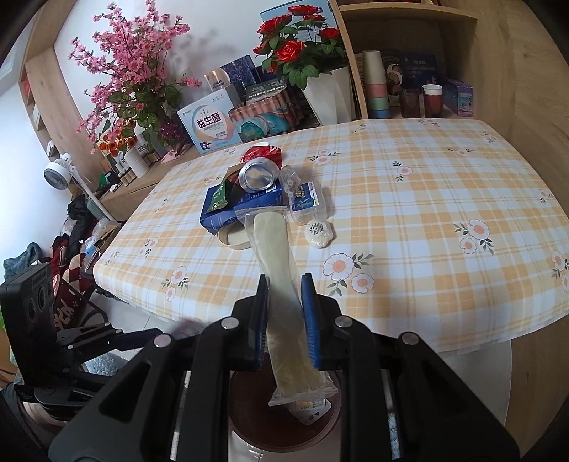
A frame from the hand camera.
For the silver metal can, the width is 0.065 m.
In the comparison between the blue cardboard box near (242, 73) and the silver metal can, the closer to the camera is the silver metal can.
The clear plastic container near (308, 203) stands 0.028 m high.
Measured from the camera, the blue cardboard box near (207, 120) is 0.778 m away.
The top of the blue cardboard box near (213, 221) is 0.044 m above the table.
